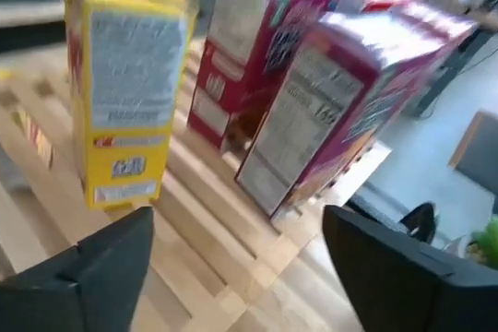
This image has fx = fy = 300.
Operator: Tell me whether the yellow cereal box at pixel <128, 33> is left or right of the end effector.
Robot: left
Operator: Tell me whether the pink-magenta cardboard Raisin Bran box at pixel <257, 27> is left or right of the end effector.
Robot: right
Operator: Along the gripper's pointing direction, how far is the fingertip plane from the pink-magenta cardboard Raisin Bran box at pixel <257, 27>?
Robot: 8.2 cm
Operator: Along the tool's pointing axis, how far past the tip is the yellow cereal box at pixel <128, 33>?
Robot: 2.4 cm
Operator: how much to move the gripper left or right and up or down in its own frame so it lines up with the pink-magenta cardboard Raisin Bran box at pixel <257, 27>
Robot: 1.4 cm to the right; 7.0 cm up
